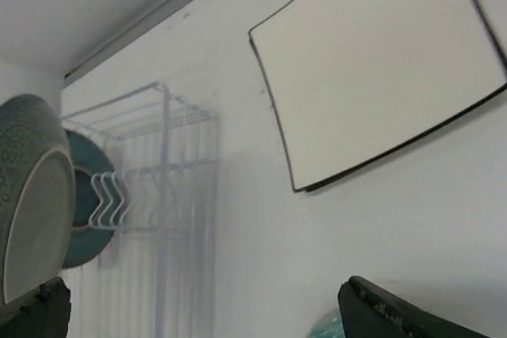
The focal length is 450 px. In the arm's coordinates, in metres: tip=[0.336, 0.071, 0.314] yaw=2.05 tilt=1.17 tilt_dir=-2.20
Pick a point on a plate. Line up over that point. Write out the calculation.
Plate: pixel (3, 234)
Spot straight below the gripper: (484, 275)
Offset right in the image ~ -0.188 m
Offset up in the image ~ 0.030 m
Image right, in the arm's axes = (cos(yaw), sin(yaw)) = (cos(2.05), sin(2.05)) = (-0.461, 0.887)
Image up, in the arm's axes = (-sin(yaw), cos(yaw)) = (-0.887, -0.461)
Move = offset right * image right + offset up * image up = -0.188 * (-0.461, 0.887) + 0.030 * (-0.887, -0.461) = (0.060, -0.181) m
Goal = tip + move = (0.336, 0.071) + (0.060, -0.181) = (0.396, -0.110) m
Distance to move = sqrt(0.060**2 + (-0.181)**2) = 0.191 m
Lined up before moving (within 0.02 m)? 0.191 >= 0.02, so no
